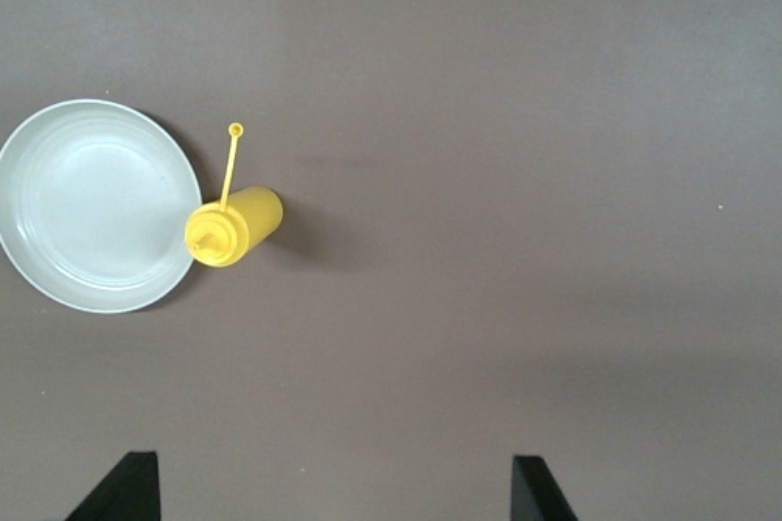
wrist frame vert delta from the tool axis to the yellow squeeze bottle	up 2 inches
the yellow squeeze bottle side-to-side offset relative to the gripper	left 4 inches
